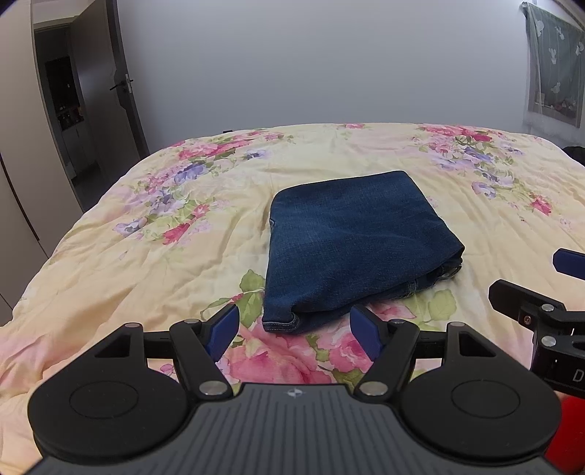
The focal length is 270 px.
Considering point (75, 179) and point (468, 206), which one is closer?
point (468, 206)

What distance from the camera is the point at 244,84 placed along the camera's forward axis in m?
1.761

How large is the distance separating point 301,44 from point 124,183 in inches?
62.33

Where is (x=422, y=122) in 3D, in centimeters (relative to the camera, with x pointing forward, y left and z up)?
(170.3, -93.7, 89.9)

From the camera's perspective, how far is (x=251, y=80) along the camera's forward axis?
1739 millimetres

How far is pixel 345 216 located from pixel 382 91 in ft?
5.545

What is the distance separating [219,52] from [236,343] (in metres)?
2.102

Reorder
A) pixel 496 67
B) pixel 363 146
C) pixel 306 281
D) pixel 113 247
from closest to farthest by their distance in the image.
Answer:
pixel 306 281 < pixel 113 247 < pixel 363 146 < pixel 496 67

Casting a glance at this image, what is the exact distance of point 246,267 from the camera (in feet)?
1.270

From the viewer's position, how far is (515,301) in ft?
0.344

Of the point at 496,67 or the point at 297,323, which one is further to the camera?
the point at 496,67

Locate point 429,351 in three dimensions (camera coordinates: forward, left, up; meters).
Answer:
(0.087, -0.050, -0.040)

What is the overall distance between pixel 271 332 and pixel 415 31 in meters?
2.052

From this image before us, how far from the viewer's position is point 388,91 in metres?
1.624

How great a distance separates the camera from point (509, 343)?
23.3 cm

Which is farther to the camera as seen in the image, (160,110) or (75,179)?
(75,179)

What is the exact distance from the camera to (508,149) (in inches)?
24.67

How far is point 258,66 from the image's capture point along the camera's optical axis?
5.458ft

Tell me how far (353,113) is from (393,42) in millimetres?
631

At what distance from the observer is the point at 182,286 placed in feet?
1.164

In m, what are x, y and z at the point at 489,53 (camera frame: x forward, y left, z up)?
(1.236, -1.445, 1.420)

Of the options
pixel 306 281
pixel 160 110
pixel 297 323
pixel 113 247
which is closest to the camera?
pixel 297 323

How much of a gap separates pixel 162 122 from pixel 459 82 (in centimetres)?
243.7
